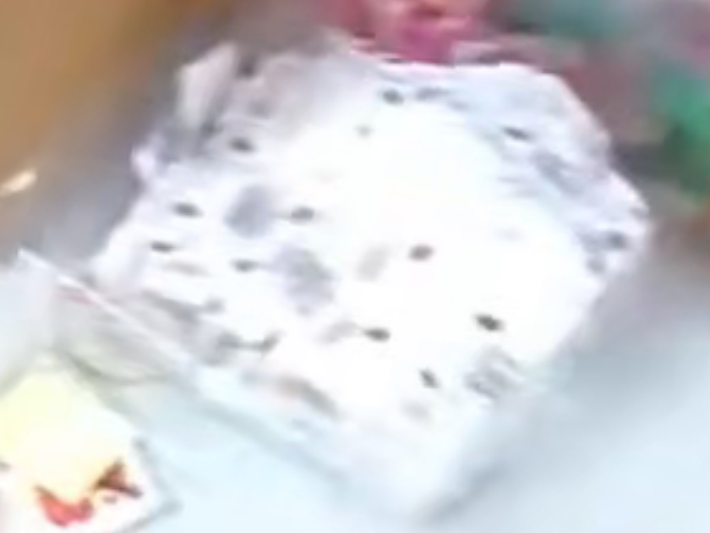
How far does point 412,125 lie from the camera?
534 millimetres

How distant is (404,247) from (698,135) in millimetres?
89

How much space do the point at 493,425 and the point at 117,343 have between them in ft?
0.375

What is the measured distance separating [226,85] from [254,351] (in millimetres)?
94

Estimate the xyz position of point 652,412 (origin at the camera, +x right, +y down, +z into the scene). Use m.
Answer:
(0.082, 0.040, 0.511)

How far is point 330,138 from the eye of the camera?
1.784ft

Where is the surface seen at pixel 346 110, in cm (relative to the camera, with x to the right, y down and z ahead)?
(-0.3, -4.6, 54.5)

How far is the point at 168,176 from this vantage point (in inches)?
21.97

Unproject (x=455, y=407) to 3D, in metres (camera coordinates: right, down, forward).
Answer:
(0.028, 0.039, 0.513)

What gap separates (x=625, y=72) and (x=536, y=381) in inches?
3.66

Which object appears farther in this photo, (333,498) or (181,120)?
(181,120)

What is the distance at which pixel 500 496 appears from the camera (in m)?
0.502

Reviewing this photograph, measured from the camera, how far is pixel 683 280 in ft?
1.754

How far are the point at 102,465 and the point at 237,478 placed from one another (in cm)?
3.9

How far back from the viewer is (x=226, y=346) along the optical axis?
522 millimetres

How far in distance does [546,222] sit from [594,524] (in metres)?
0.085

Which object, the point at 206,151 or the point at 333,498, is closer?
the point at 333,498

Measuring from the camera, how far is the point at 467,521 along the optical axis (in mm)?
499

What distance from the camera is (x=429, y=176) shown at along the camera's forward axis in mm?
529

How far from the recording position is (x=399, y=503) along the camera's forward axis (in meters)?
0.503
